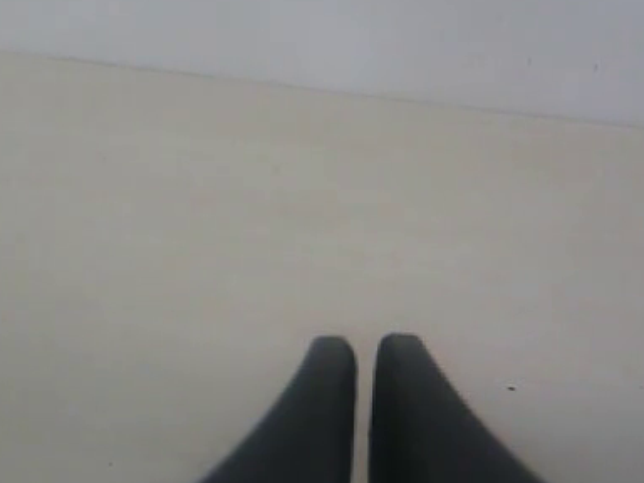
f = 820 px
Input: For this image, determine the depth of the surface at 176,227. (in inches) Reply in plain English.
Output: Relative to the camera, the surface at 176,227 sits at a depth of 20.3 in.
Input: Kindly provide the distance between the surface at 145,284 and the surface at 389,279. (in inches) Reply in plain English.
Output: The Euclidean distance from the surface at 145,284 to the surface at 389,279 measures 5.4 in.
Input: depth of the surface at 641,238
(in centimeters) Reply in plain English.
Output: Along the camera's viewing axis, the surface at 641,238 is 53.3 cm out.
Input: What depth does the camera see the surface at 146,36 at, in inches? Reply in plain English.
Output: The surface at 146,36 appears at a camera distance of 27.5 in.
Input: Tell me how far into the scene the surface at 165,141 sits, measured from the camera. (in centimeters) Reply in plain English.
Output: The camera sees the surface at 165,141 at a depth of 61.1 cm.
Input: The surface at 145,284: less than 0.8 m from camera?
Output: Yes.
